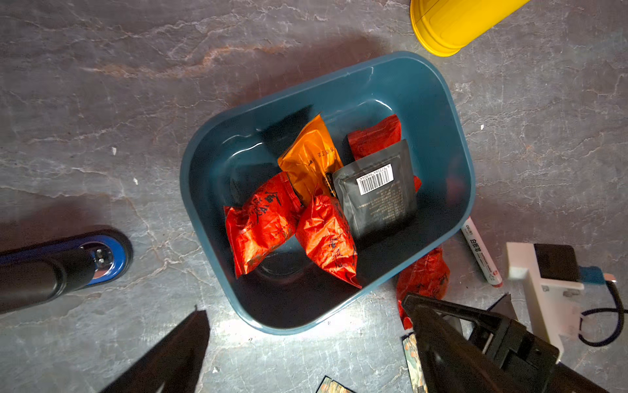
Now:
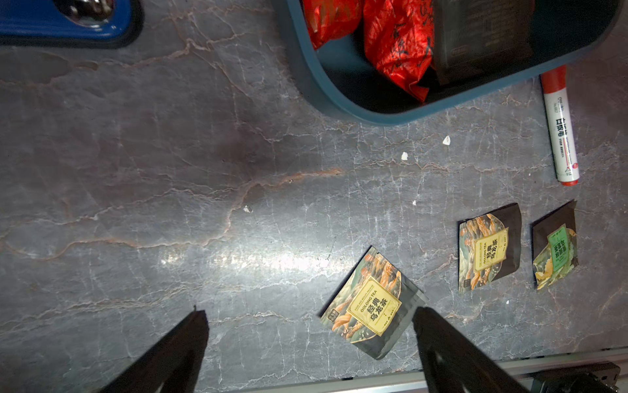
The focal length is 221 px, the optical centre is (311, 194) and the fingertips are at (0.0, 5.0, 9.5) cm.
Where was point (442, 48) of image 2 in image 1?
[355, 230]
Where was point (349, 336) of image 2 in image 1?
out of view
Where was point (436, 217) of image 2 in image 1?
[381, 338]
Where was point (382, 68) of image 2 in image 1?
[326, 268]
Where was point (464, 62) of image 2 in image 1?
[374, 236]
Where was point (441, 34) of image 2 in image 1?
[354, 224]
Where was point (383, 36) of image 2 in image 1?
[322, 245]
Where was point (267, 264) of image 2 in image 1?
out of view
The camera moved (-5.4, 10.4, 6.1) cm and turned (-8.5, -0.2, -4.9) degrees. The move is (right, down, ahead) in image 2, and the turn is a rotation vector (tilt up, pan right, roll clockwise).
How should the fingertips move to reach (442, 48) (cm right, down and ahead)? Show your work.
Same point in image 1: (355, 230)
Lens distortion: small
With the camera's turn undone = (355, 230) rotated by (8.5, 0.2, 4.9) degrees = (353, 201)
Shift in y = 201 - 48 = 153 px
Pixels from centre = 201 - 194 = 7 px
Depth = (focal length × move down - pixels from centre × move ahead) / shift = (221 × 10.4 - 7 × 6.1) / 153 = (2298.4 - 42.7) / 153 = 2255.7 / 153 = 14.7 cm
Right of the camera ≈ 8.7 cm
Down from the camera ≈ -9.1 cm
Offset = (right, down, depth) - fingertips = (8.7, -9.1, 14.7) - (0.0, 5.0, 9.5) = (8.7, -14.1, 5.2) cm
Between the fingers? no
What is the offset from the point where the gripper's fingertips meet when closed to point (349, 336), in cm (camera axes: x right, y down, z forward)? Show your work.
Same point in image 1: out of view, so can't triangulate
Depth ≈ 21.1 cm
Right of the camera ≈ 3.6 cm
Down from the camera ≈ 12.6 cm
Offset = (right, down, depth) - fingertips = (3.6, 12.6, 21.1) - (0.0, 5.0, 9.5) = (3.6, 7.6, 11.6) cm
Between the fingers? no
